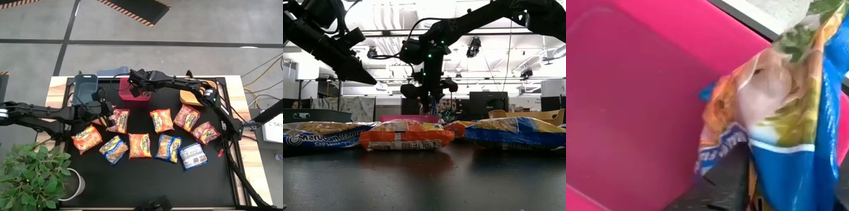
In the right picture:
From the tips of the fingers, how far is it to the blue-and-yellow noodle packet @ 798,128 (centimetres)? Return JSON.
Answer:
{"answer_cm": 3.4}
